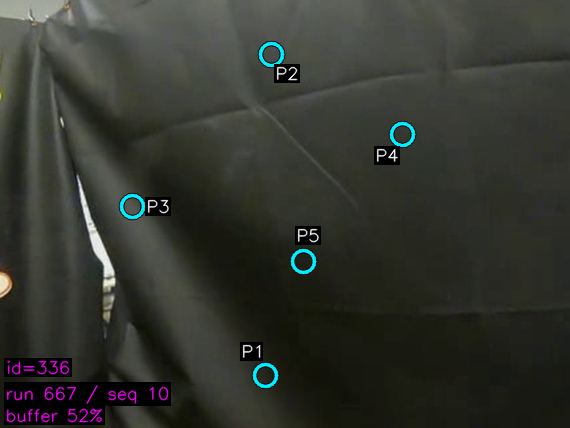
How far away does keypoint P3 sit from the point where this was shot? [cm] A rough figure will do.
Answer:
90
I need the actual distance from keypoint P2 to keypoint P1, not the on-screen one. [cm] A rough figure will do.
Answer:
65
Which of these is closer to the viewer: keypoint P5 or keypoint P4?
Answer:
keypoint P4
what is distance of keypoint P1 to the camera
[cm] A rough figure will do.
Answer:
75
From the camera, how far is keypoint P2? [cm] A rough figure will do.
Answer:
67
